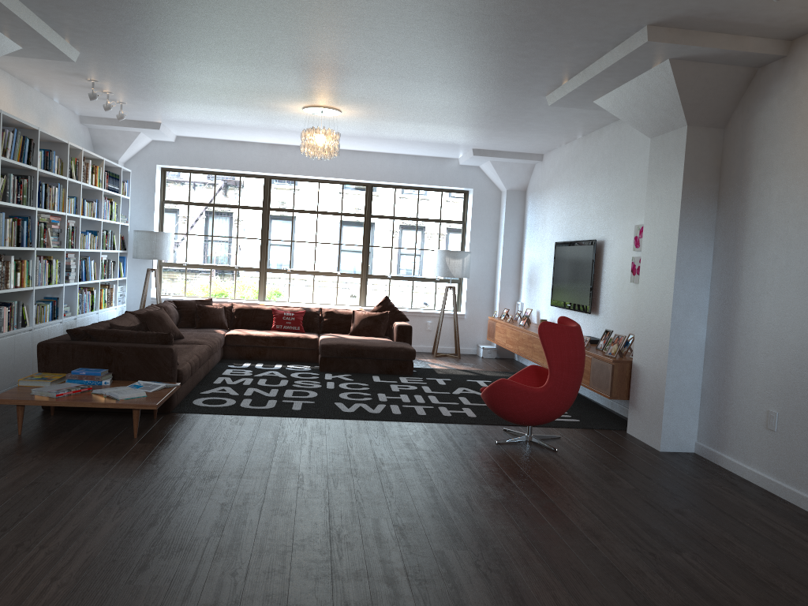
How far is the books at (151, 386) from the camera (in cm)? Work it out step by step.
Endpoints: (133, 383), (178, 386)
Real size ~ 35.2 cm
Apparent size = sqrt((178 - 133)**2 + (386 - 383)**2) = 45 px
Focal length ~ 700 px
Depth = focal length * real size / apparent size = 700 * 35.2 / 45 = 547.6 cm
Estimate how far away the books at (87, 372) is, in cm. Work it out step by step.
Endpoints: (71, 371), (108, 373)
Real size ~ 29.2 cm
Apparent size = sqrt((108 - 71)**2 + (373 - 371)**2) = 37 px
Depth = focal length * real size / apparent size = 700 * 29.2 / 37 = 552.4 cm
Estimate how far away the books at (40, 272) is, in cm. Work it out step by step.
Endpoints: (38, 256), (41, 285)
Real size ~ 28.8 cm
Apparent size = sqrt((41 - 38)**2 + (285 - 256)**2) = 29 px
Depth = focal length * real size / apparent size = 700 * 28.8 / 29 = 695.2 cm
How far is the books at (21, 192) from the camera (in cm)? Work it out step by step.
Endpoints: (23, 175), (23, 205)
Real size ~ 27.4 cm
Apparent size = 205 - 175 = 30 px
Depth = focal length * real size / apparent size = 700 * 27.4 / 30 = 639.3 cm
